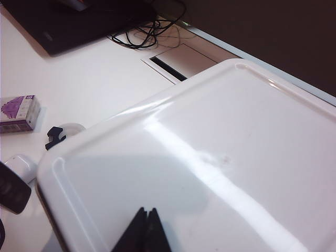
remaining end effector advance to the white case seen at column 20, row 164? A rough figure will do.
about 6 in

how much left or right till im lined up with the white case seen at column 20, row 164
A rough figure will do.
7 in left

